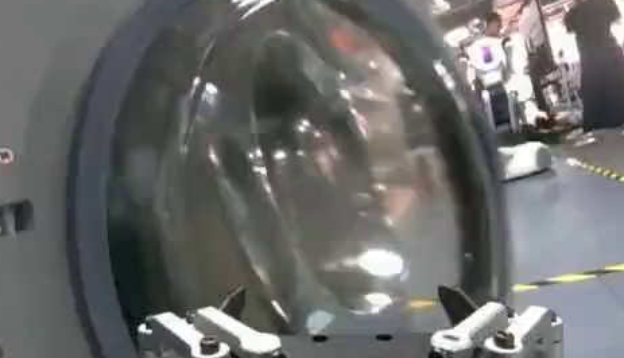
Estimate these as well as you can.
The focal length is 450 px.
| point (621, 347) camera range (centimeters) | 101 |
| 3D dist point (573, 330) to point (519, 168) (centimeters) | 354 |
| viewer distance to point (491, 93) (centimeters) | 450 |
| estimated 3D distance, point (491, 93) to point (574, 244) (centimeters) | 294 |
